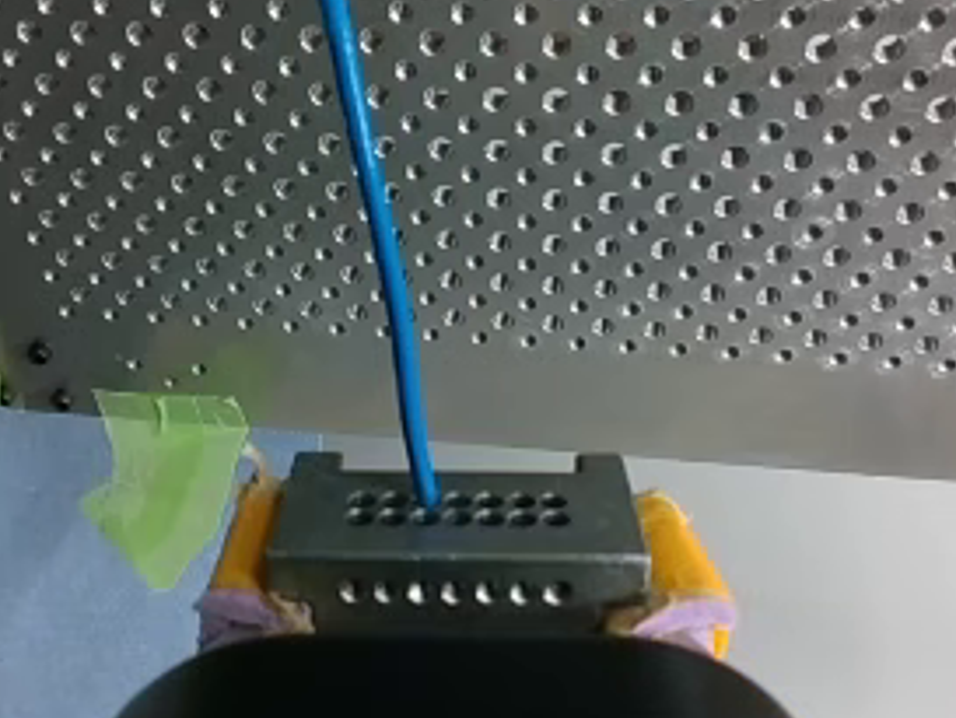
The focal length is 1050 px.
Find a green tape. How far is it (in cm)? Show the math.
Position in the image: (176, 432)
Edges: (149, 582), (173, 398)
Apparent size = √((173 - 149)² + (582 - 398)²) = 186 px
Real size ≈ 8.5 cm
Distance = focal length × real size / apparent size = 1050 × 8.5 / 186 = 48.0 cm
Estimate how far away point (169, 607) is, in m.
0.688
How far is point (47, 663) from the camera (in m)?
0.697
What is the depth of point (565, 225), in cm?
38.5
